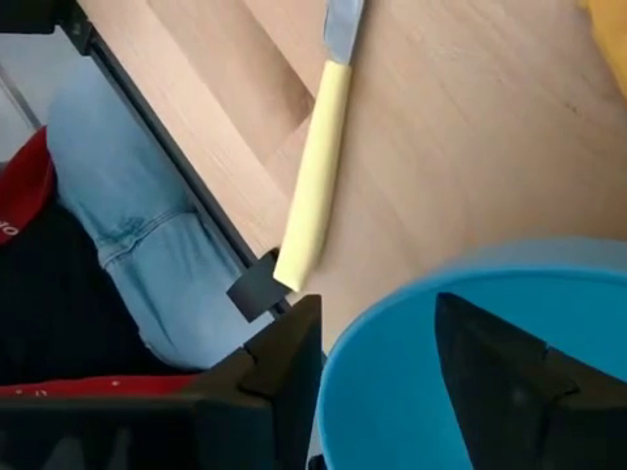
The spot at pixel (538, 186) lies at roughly 146 millimetres from the camera.
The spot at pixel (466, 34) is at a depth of 142 millimetres.
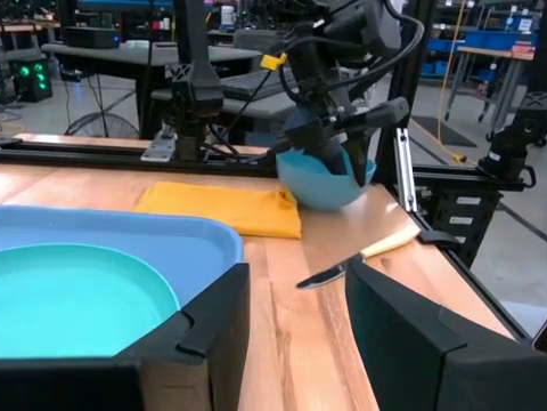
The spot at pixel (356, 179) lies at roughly 507 millimetres from the camera.
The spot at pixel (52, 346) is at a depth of 291 millimetres.
